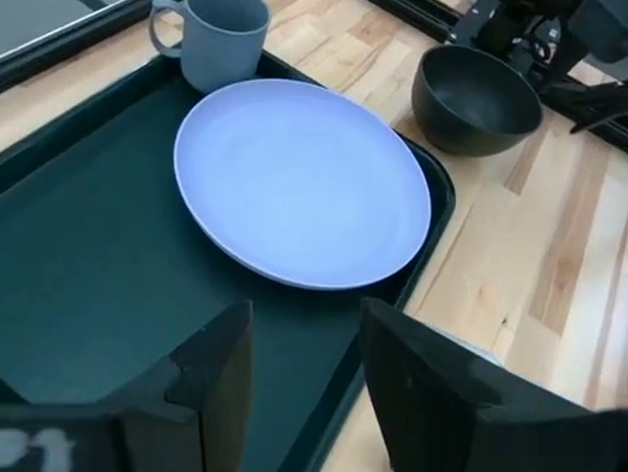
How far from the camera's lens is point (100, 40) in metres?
0.502

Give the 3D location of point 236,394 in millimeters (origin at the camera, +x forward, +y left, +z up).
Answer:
(77, 13, -27)

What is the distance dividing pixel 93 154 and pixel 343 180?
251mm

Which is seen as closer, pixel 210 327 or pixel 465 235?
pixel 210 327

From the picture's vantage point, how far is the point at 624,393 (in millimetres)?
460

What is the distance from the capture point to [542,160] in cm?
63.5

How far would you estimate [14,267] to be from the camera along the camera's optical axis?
1.104 ft

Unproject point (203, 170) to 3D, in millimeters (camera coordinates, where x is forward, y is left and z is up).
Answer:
(428, 105, 62)

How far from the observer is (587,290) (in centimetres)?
52.3

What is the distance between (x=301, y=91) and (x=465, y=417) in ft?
1.586

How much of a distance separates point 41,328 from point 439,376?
0.336 meters

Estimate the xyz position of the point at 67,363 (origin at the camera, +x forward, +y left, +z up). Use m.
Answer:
(0.312, 0.178, -0.092)

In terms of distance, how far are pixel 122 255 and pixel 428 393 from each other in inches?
13.71

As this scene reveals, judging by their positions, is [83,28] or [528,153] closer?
[83,28]

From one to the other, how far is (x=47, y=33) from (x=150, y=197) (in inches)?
10.33

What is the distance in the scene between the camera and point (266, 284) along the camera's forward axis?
0.399 m

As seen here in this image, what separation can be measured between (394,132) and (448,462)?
472 millimetres

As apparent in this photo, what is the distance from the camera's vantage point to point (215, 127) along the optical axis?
45.1cm

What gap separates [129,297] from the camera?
35.3 centimetres

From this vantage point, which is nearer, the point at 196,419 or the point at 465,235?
the point at 196,419

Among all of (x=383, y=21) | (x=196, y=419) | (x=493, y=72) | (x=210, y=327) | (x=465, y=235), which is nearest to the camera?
(x=196, y=419)

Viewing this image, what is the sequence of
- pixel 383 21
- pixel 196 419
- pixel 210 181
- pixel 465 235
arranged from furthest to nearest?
pixel 383 21 → pixel 465 235 → pixel 210 181 → pixel 196 419

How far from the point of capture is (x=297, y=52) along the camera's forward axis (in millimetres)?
602
